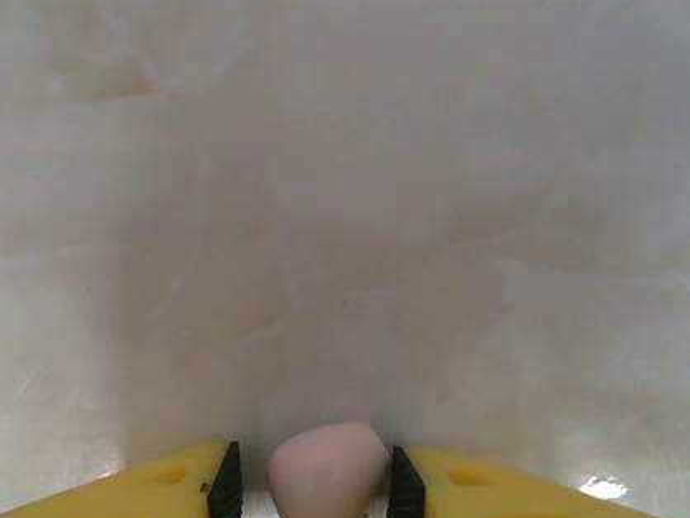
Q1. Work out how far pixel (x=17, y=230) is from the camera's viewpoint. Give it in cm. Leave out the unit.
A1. 8.5

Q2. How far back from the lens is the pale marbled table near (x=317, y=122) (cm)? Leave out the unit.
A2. 8.2

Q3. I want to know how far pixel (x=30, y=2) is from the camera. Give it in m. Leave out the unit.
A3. 0.078

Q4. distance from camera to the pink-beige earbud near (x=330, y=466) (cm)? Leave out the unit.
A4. 8.9

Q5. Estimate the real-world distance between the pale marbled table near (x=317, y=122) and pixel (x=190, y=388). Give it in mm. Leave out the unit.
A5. 41

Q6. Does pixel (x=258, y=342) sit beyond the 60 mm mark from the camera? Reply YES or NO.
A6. YES

